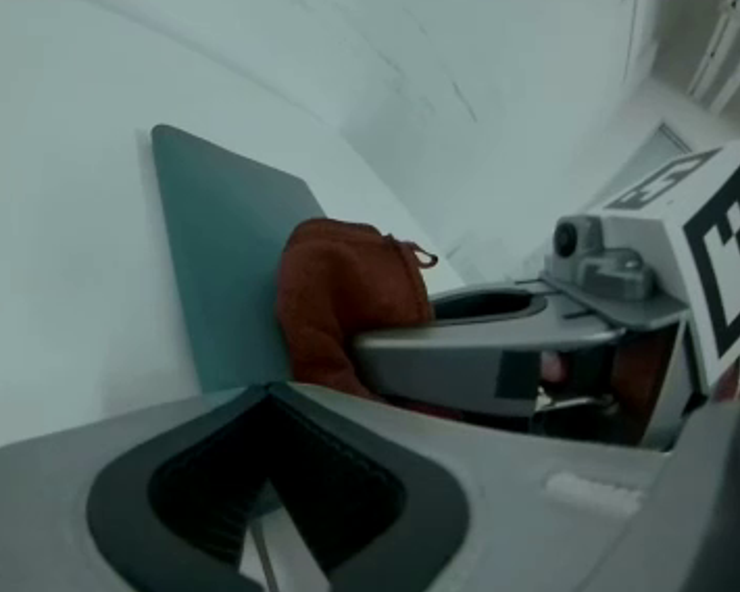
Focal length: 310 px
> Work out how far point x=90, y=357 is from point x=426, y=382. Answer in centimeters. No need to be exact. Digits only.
12
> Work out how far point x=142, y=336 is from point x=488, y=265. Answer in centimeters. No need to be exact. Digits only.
272
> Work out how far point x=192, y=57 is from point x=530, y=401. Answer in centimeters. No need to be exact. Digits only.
53
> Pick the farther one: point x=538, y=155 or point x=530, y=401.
point x=538, y=155
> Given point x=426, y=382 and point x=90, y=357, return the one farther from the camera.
point x=426, y=382
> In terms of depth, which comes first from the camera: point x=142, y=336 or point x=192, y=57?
point x=142, y=336
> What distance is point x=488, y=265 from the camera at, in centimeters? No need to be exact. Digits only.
260
